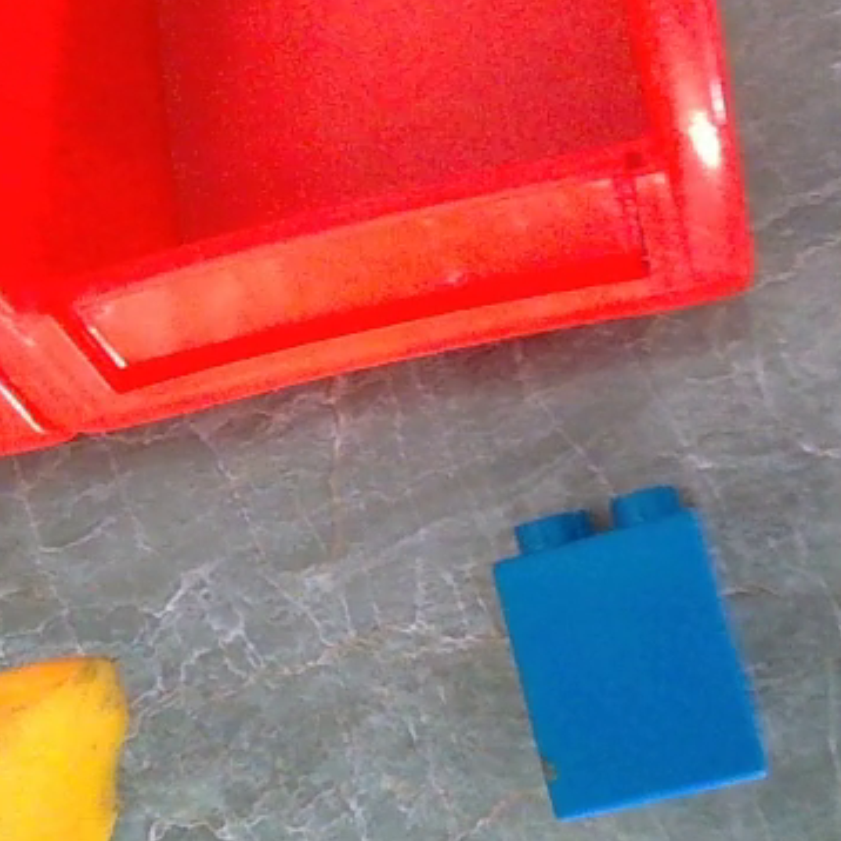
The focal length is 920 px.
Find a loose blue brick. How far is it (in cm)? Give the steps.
Location: (628, 661)
Edges: (519, 682), (728, 627)
Size in the image = √((728 − 519)² + (682 − 627)²) = 216 px
Real size ≈ 3.2 cm
Depth = focal length × real size ÷ size in the image = 920 × 3.2 ÷ 216 = 13.6 cm
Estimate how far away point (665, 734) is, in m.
0.131
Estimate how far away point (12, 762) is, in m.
0.075
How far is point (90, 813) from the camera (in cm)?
8.8
